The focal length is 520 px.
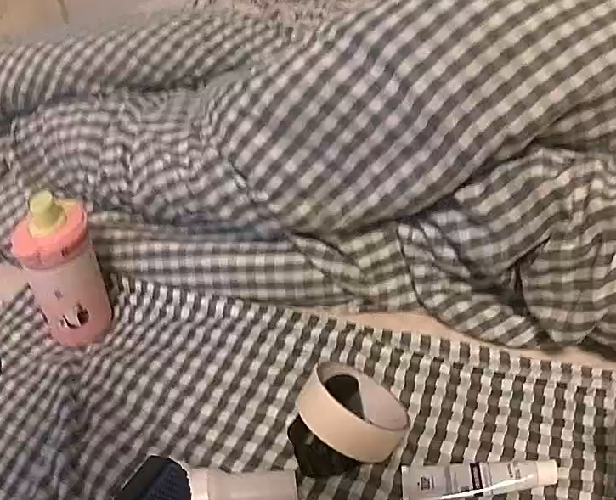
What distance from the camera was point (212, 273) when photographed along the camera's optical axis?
1.779 feet

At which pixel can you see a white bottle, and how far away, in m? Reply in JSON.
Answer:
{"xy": [240, 492], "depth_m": 0.330}

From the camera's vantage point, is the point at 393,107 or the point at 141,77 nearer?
the point at 393,107

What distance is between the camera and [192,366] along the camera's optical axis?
478 mm

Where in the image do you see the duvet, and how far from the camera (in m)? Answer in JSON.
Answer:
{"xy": [409, 124], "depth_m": 0.408}

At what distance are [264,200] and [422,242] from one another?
0.498ft

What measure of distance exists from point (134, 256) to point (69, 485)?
268 mm

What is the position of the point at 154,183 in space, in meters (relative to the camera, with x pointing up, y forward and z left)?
(0.068, 0.512, 0.156)

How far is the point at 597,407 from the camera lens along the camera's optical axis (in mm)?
379

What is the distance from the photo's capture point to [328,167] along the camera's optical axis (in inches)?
18.11

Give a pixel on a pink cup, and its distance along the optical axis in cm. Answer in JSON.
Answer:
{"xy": [60, 277], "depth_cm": 48.0}

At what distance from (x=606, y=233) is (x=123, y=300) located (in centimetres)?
49.7

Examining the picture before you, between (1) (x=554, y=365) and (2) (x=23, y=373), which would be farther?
(2) (x=23, y=373)

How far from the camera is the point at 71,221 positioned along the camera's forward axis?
19.19 inches

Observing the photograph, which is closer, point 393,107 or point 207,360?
point 393,107

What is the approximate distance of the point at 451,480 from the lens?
34.2 centimetres

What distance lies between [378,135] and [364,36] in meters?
0.084

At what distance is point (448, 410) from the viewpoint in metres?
0.401

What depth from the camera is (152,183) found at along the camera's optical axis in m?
0.513

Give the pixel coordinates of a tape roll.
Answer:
(354,413)

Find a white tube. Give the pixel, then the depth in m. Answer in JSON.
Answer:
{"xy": [478, 478], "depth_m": 0.336}

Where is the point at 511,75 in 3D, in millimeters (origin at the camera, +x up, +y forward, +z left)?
(137, 364, -149)
